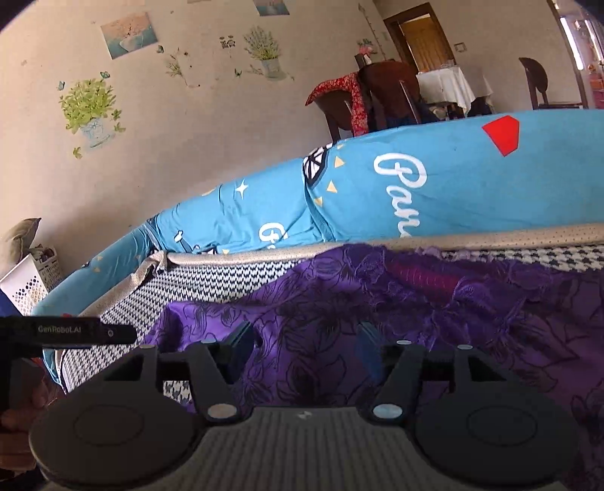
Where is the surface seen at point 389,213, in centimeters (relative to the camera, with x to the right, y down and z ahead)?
(13.3, -7.6, 41.9)

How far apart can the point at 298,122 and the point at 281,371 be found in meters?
1.81

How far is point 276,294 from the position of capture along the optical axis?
1.359 ft

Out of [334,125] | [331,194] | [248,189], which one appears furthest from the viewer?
[334,125]

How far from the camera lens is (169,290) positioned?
640 mm

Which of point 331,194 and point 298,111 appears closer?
point 331,194

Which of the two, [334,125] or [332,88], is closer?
[332,88]

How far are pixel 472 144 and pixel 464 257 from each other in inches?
6.24

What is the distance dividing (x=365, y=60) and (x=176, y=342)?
8.478ft

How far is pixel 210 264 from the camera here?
0.68 meters

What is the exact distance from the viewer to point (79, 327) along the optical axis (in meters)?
0.14

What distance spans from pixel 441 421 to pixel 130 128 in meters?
1.61

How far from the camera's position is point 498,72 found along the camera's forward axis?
2248 mm

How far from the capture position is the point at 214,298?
1.713 ft

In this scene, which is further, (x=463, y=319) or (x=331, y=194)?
(x=331, y=194)

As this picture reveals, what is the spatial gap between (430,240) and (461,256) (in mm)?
58

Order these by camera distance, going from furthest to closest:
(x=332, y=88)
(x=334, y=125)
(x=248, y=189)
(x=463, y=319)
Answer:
(x=334, y=125), (x=332, y=88), (x=248, y=189), (x=463, y=319)

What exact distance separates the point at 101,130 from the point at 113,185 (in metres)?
0.31

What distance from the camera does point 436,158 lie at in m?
0.35

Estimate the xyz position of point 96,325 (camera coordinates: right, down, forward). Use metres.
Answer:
(-0.143, 0.043, 0.152)

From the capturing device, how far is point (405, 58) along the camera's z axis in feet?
10.00

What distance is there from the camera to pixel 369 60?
2.00 meters

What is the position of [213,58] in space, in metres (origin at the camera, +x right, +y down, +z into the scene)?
(-0.552, -1.242, 1.323)
